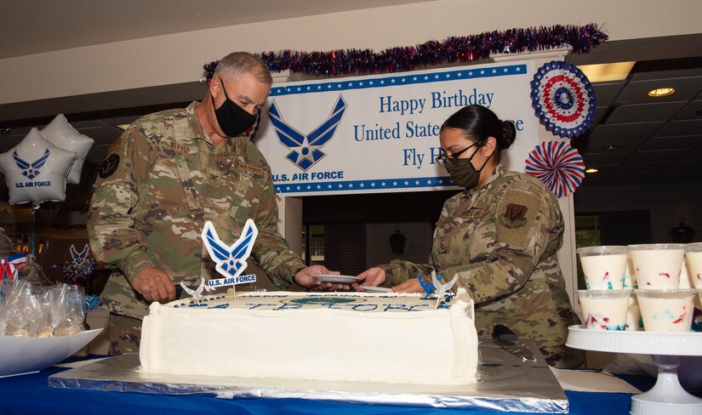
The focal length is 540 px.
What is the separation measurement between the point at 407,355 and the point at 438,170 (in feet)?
7.41

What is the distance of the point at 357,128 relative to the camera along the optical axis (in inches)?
134

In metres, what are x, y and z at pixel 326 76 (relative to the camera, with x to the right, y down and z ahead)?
(-0.17, -0.89, 3.69)

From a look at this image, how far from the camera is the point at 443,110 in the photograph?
10.7 feet

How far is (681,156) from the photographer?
843 centimetres

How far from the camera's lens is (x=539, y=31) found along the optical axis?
3.20 meters

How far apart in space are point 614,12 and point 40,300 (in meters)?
3.32

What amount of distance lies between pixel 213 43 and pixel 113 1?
2.28 feet

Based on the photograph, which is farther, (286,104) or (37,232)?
(37,232)

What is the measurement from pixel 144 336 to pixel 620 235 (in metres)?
11.3

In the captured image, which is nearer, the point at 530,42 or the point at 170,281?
the point at 170,281

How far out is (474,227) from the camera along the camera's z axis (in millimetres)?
2012

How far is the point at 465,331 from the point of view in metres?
1.04

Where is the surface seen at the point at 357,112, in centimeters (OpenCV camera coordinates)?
(4, -60, 342)

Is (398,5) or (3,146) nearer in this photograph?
(398,5)

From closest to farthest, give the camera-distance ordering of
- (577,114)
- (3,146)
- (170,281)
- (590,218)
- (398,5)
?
(170,281) < (577,114) < (398,5) < (3,146) < (590,218)

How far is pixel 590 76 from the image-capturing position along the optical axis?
5.15 m

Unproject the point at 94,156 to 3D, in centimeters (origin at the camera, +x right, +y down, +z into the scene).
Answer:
(-378, -76, 801)

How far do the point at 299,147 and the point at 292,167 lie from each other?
5.2 inches

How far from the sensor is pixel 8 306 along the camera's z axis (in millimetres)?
1333

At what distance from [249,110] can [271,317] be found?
4.00 feet

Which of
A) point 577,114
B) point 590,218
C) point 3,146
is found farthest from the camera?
point 590,218

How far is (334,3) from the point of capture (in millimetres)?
3592
